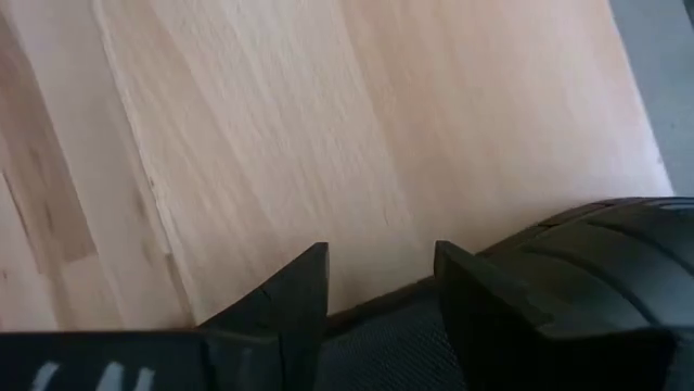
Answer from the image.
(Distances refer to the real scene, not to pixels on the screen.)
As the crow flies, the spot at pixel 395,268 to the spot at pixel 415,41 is 18.7 centimeters.
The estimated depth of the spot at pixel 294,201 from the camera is 28.0 centimeters.
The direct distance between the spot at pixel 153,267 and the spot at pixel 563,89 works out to 36.8 centimeters.
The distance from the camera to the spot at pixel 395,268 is 28.8 centimeters.
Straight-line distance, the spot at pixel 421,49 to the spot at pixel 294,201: 16.3 centimeters.
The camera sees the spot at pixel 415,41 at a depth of 29.2 centimeters.
